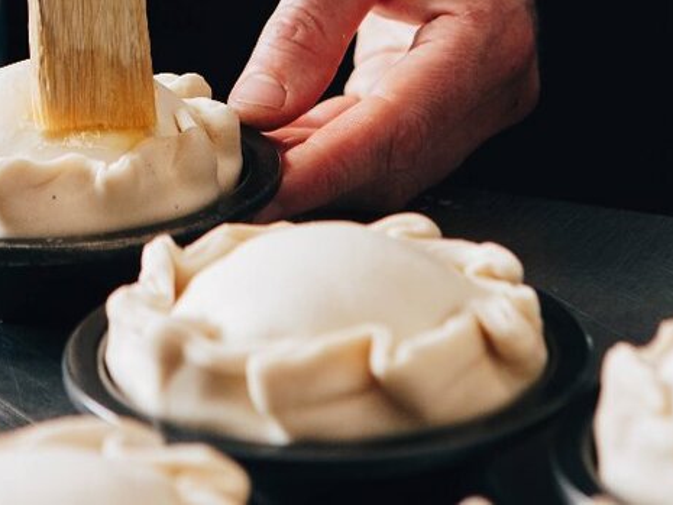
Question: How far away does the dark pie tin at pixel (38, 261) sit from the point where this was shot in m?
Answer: I'd say 0.689 metres.

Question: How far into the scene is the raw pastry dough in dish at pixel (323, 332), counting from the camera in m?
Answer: Estimated at 0.596 metres.

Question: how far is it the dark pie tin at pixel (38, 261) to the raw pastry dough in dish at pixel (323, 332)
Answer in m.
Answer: Around 0.121 metres, point to point.

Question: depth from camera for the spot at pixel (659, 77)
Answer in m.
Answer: It's 1.085 metres away.

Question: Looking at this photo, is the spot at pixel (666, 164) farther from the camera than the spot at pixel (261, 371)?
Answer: yes

